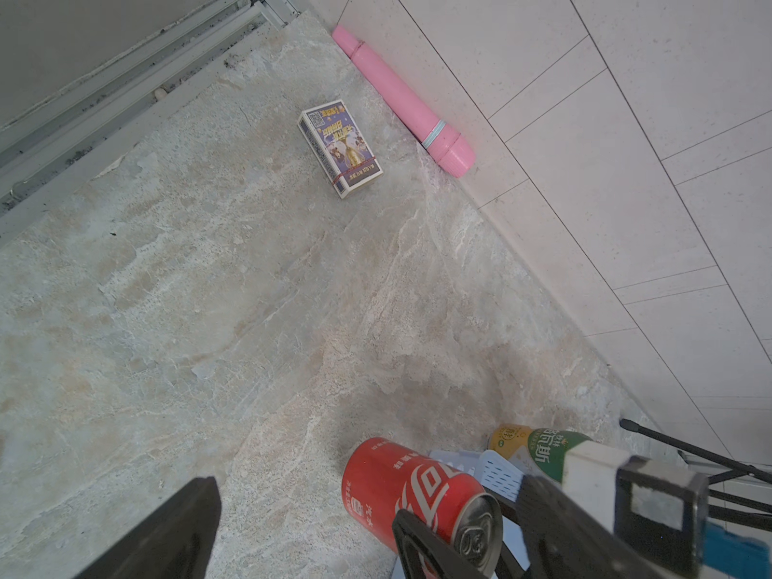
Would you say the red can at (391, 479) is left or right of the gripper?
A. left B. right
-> B. right
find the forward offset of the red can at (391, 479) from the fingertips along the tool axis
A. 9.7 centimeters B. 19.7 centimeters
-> A. 9.7 centimeters
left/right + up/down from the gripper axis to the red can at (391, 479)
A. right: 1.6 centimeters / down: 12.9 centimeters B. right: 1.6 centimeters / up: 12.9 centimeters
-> A. right: 1.6 centimeters / down: 12.9 centimeters
